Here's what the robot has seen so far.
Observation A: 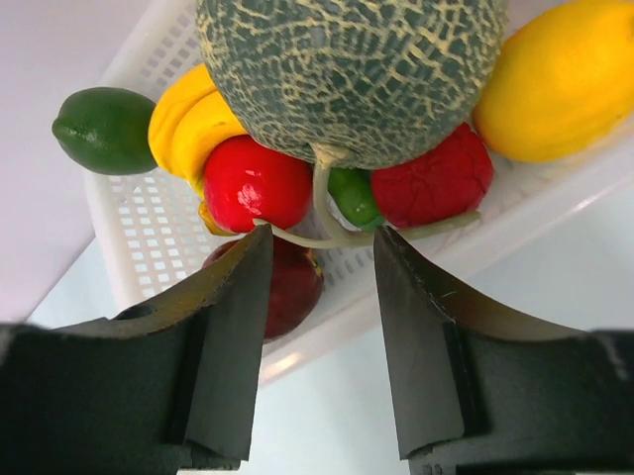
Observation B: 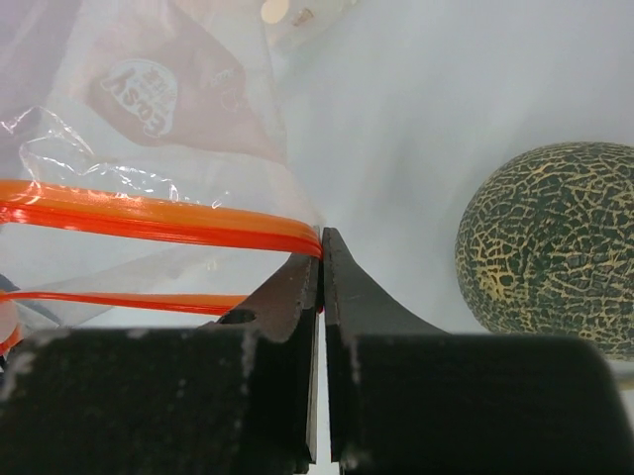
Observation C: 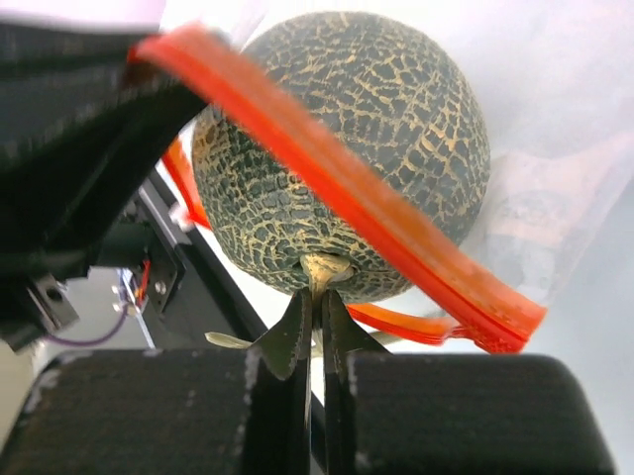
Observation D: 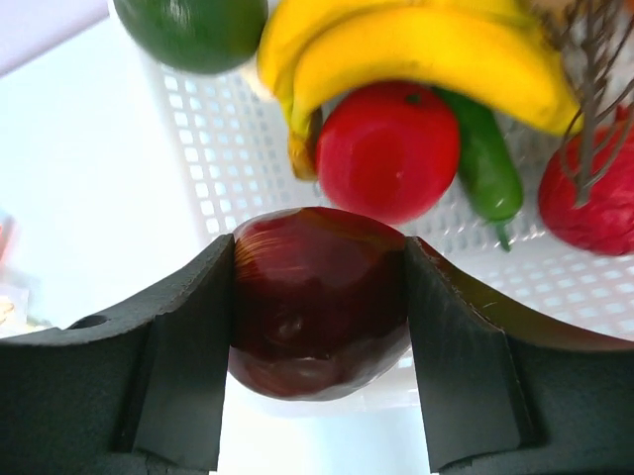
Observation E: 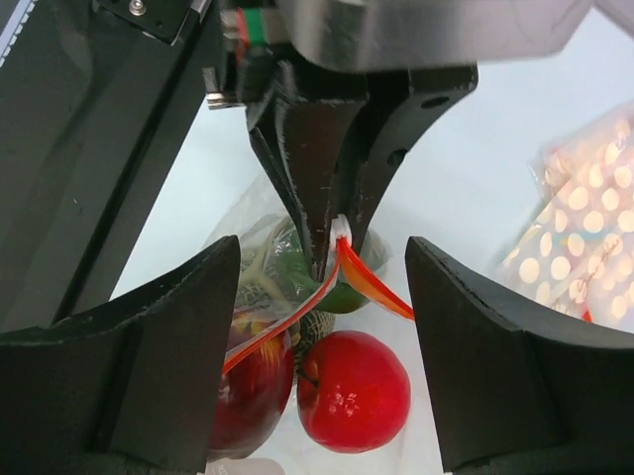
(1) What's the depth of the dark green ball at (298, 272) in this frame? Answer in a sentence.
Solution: The depth is 0.23 m.
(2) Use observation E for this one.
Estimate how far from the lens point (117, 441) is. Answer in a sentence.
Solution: I'd estimate 0.07 m.
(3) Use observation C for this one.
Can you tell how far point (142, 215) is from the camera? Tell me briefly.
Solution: Estimated at 0.48 m.
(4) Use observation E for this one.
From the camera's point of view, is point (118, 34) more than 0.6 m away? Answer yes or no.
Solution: No.
